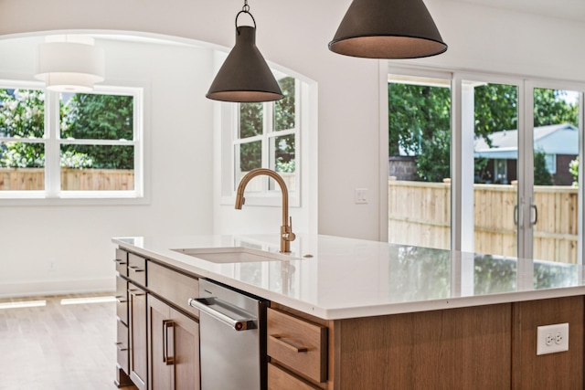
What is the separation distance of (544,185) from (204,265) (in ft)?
14.3

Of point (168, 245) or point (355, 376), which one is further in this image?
point (168, 245)

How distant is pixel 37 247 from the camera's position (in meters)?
7.07

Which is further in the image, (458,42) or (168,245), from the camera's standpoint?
(458,42)

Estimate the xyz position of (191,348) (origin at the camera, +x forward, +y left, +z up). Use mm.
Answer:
(2463, 380, -578)

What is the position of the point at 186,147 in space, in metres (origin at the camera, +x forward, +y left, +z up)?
(7.73, 1.25, 0.56)

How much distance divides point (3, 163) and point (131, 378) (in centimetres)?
444

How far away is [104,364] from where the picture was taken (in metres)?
4.29

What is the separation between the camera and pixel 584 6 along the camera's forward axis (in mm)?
5371

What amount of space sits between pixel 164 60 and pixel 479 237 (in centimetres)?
416

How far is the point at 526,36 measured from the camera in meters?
5.60

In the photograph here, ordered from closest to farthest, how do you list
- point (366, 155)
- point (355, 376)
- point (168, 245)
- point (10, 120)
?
point (355, 376), point (168, 245), point (366, 155), point (10, 120)

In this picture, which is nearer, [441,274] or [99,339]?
[441,274]

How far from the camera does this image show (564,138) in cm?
592

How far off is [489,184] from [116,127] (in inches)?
167

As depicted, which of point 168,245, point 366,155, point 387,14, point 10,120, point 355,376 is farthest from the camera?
point 10,120

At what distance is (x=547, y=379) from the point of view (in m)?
1.81

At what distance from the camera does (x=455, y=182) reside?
543 centimetres

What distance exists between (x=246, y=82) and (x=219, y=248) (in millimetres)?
801

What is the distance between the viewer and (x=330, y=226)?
4910mm

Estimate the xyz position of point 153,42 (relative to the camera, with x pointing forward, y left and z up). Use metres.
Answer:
(7.50, 1.60, 1.75)

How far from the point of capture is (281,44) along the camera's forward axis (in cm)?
472

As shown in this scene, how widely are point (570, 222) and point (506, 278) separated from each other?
14.3 ft
